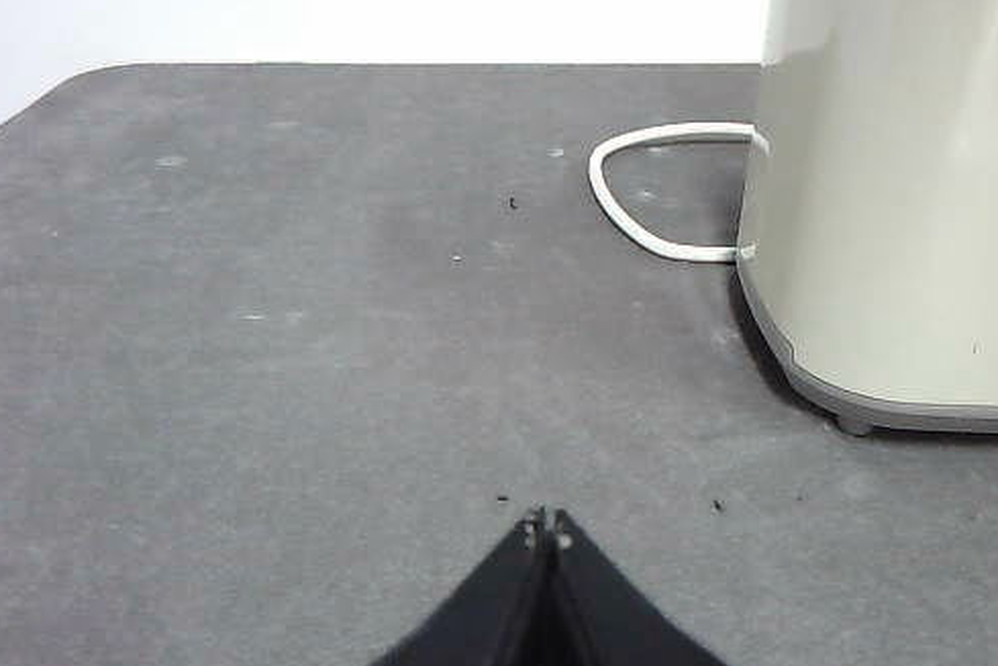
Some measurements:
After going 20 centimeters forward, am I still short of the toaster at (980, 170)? No.
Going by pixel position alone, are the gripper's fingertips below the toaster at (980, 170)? Yes.
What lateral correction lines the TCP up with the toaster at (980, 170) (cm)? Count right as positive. 12.8
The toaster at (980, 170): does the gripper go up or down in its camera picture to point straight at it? up
